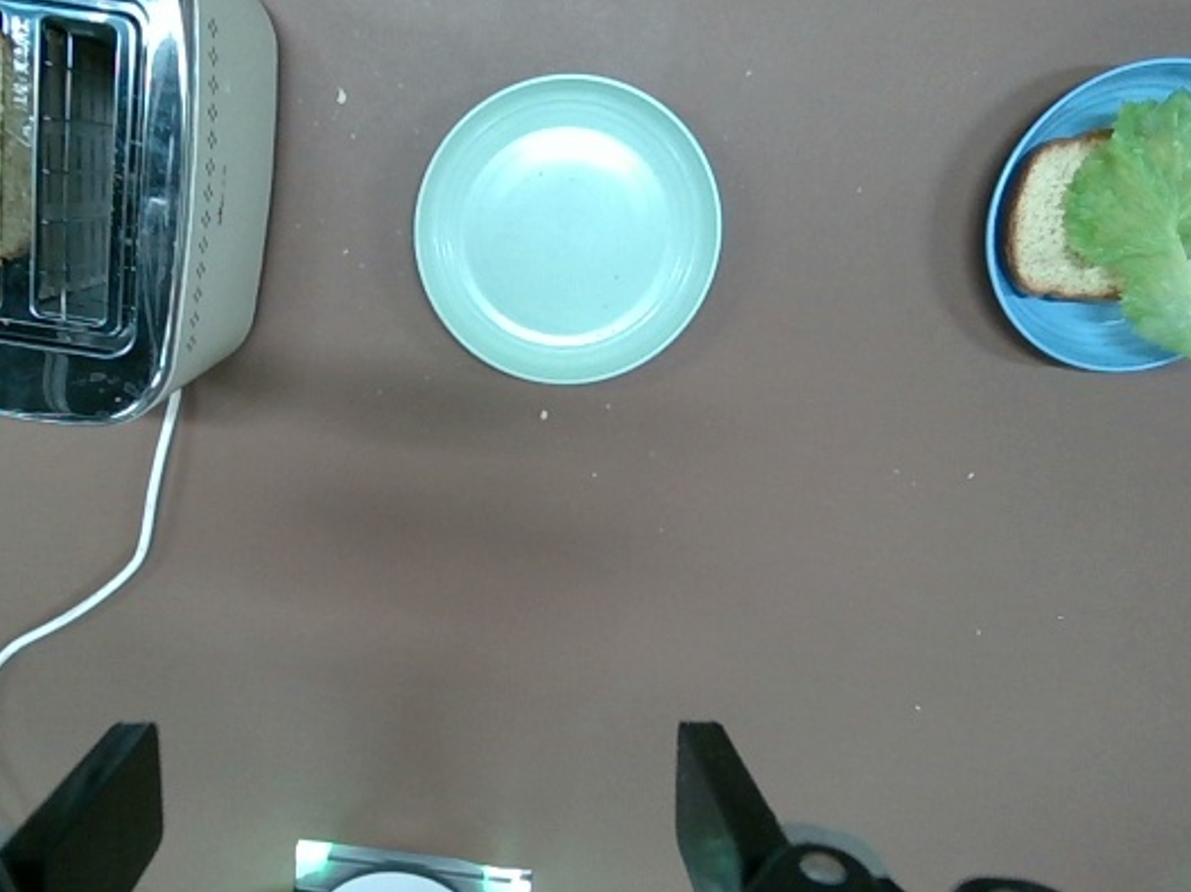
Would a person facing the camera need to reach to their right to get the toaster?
yes
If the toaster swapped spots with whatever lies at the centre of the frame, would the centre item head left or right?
left
